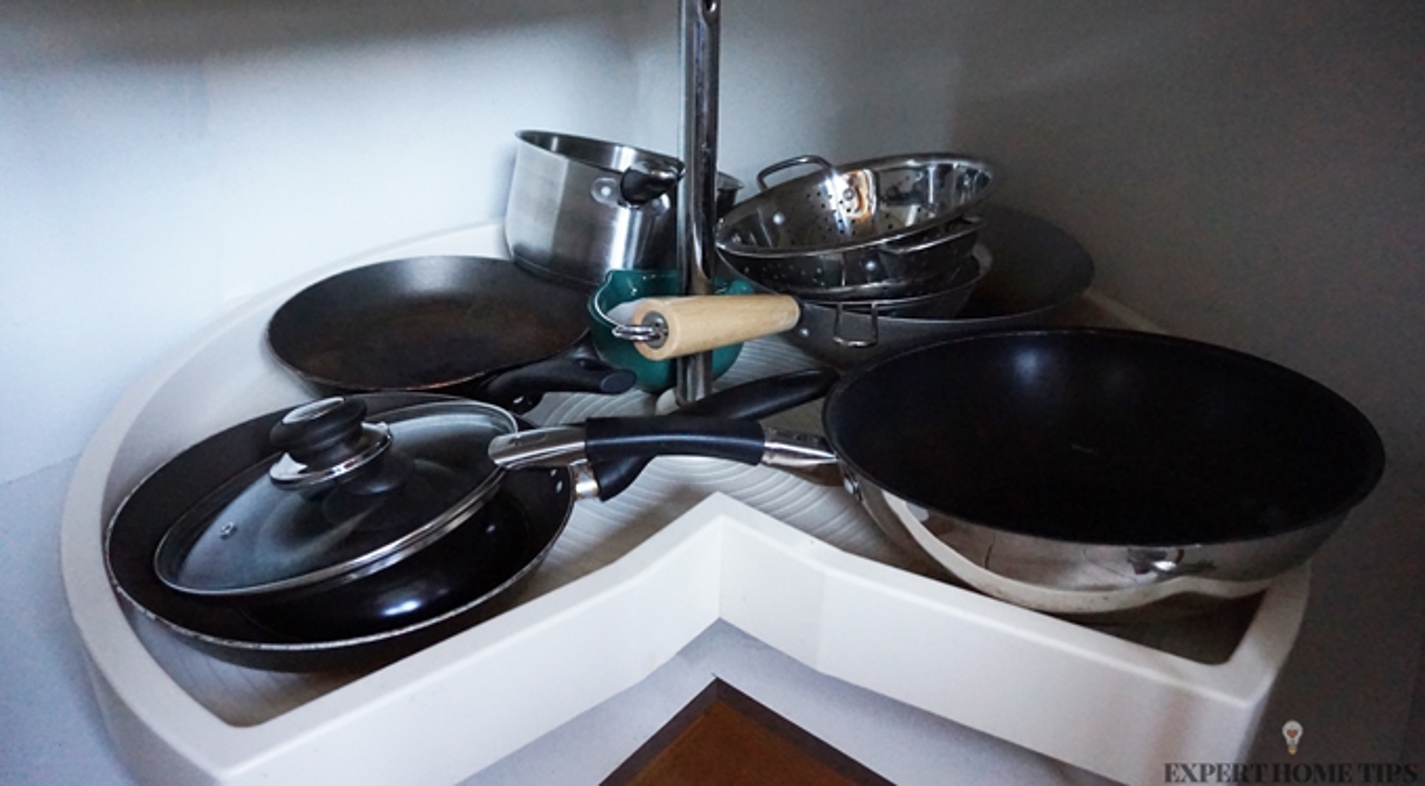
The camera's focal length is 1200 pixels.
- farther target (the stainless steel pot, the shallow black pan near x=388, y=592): stainless steel pot
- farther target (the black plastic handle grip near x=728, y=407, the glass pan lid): black plastic handle grip
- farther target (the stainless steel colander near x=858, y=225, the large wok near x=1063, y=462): stainless steel colander
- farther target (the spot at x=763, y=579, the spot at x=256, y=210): spot at x=256, y=210
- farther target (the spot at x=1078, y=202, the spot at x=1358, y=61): spot at x=1078, y=202
